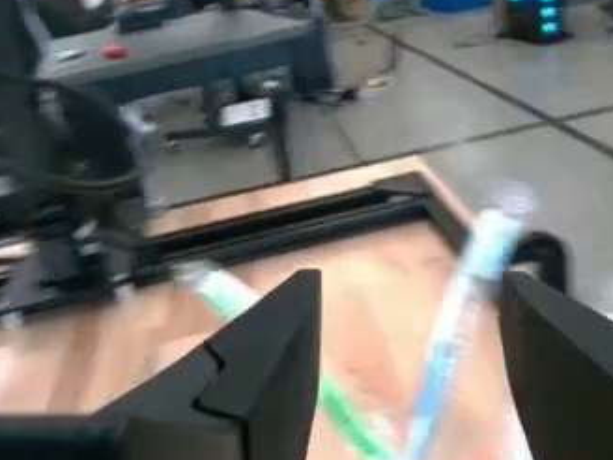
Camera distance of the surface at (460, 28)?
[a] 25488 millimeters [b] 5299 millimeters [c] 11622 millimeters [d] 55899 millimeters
[b] 5299 millimeters

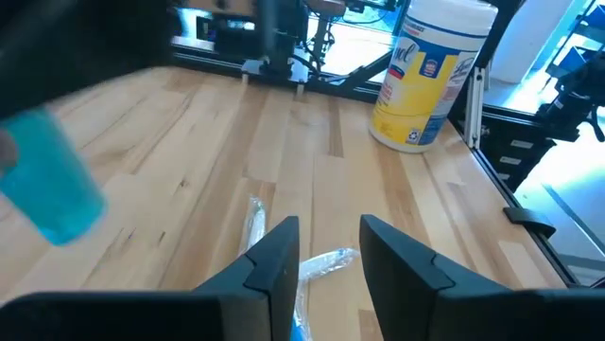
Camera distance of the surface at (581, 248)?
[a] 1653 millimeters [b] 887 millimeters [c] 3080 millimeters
[a] 1653 millimeters

